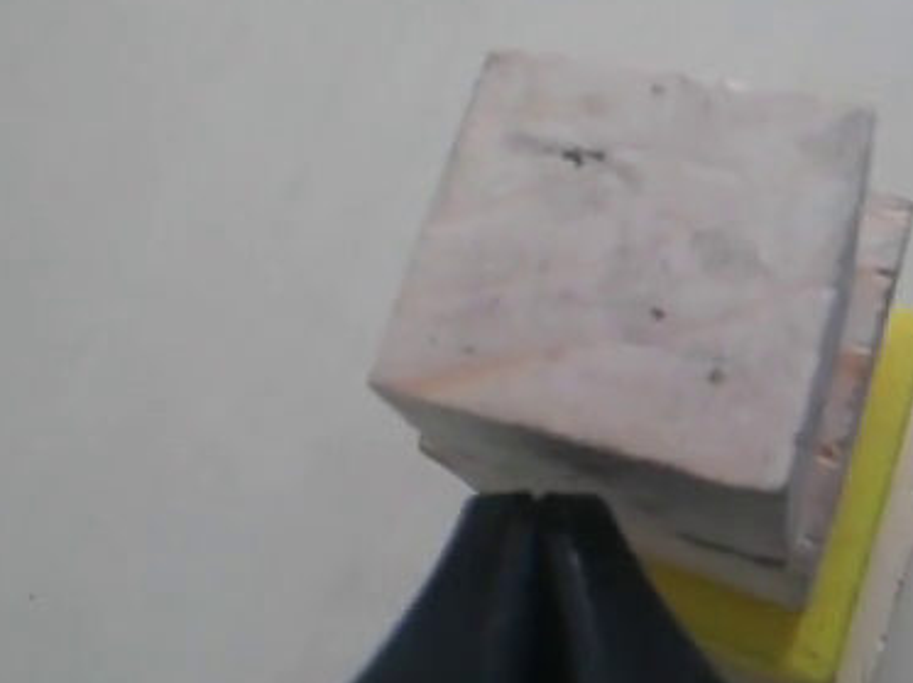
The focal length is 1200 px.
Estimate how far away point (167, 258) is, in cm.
38.7
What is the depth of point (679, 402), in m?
0.103
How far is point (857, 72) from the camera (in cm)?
36.4
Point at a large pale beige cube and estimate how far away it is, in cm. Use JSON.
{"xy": [618, 324], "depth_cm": 10.6}
